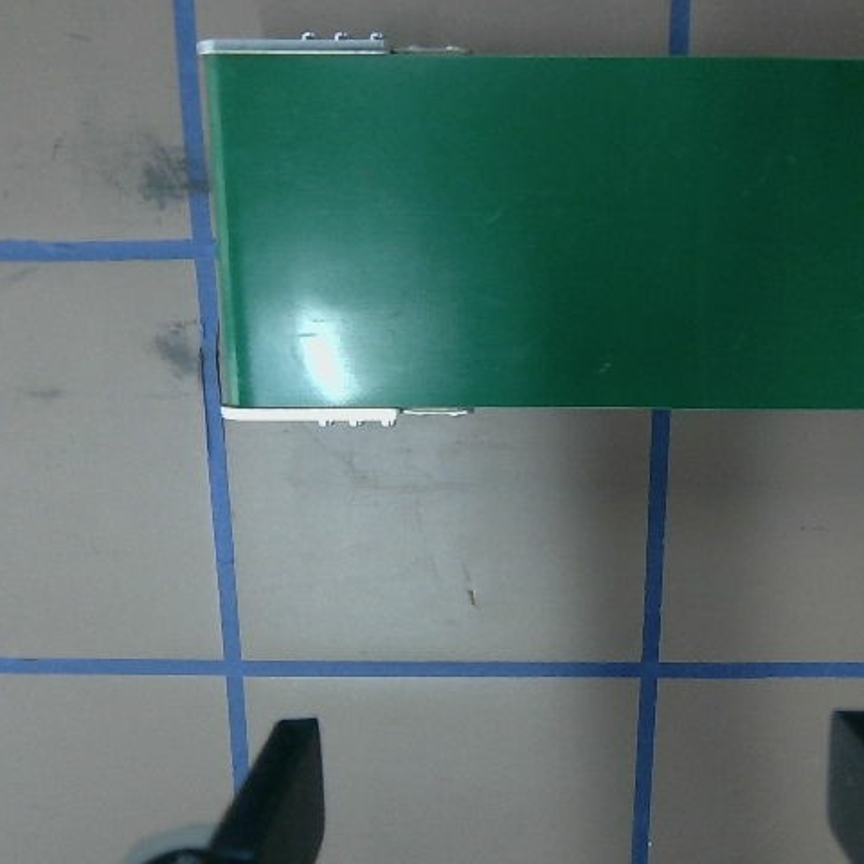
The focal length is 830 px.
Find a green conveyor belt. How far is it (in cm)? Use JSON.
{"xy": [643, 234], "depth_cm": 36.4}
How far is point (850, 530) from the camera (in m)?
0.463
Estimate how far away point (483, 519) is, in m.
0.463
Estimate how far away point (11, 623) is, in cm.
47.8
